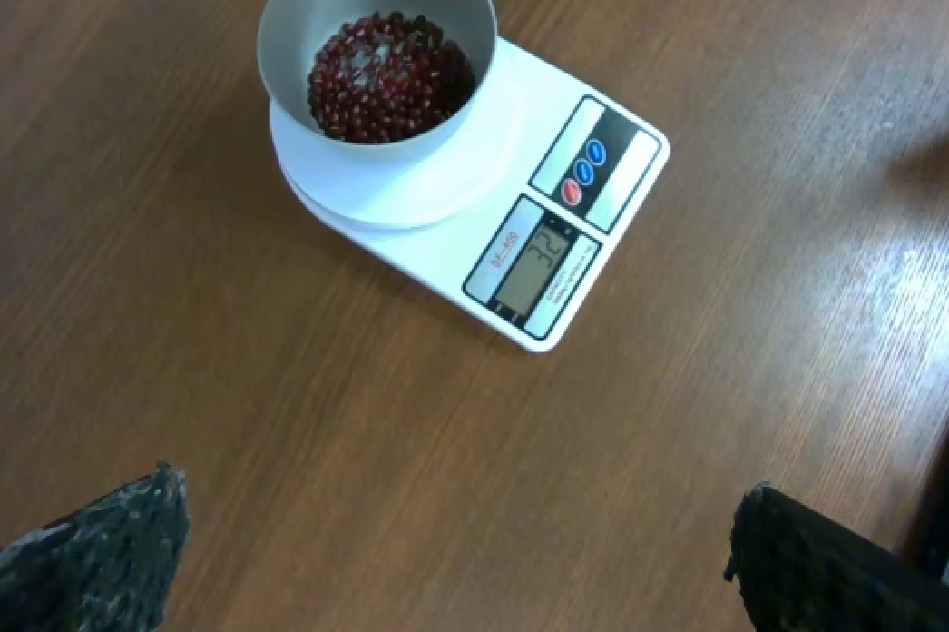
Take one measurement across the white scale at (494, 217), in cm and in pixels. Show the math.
Actual span ≈ 15.3 cm
Opposite edges: (390, 264), (521, 51)
Span in the image = √((521 − 390)² + (264 − 51)²) = 250 px
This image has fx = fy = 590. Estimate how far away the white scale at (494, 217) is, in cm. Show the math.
Distance from the camera = focal length × actual span / span in the image = 590 × 15.3 / 250 = 36.1 cm
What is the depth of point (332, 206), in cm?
32.8
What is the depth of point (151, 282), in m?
0.362
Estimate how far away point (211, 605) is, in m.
0.324
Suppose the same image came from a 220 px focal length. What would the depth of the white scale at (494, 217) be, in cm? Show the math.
Distance from the camera = focal length × actual span / span in the image = 220 × 15.3 / 250 = 13.5 cm
